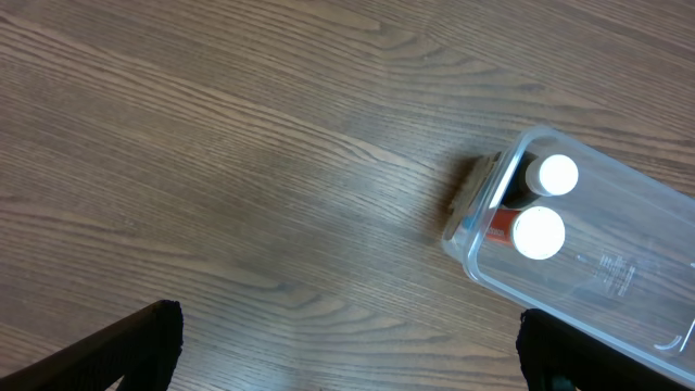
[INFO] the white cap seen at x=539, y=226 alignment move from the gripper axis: right by 130 millimeters / down by 52 millimeters
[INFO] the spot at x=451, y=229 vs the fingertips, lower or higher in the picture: higher
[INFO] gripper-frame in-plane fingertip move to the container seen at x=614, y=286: right by 286 millimeters / down by 180 millimeters
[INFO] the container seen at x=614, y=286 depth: 377 millimeters
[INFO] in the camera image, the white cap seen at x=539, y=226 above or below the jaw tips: above
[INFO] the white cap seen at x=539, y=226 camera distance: 240 millimeters
